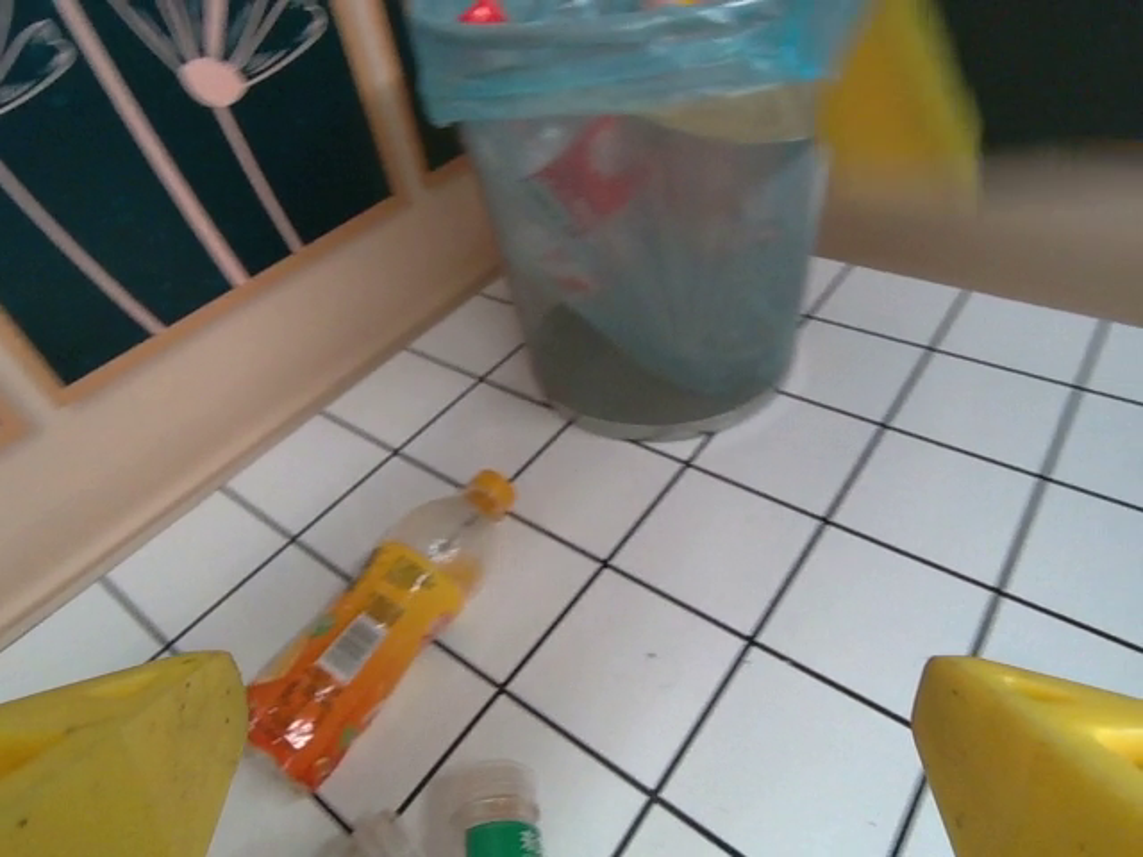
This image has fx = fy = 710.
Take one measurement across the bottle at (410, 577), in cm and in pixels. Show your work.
Actual span ≈ 19.8 cm
Edge pixels: (269, 756), (494, 472)
Apparent span = √((494 − 269)² + (756 − 472)²) = 362 px
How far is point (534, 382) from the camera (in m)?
0.586
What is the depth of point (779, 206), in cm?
39.4
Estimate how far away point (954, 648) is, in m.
0.371
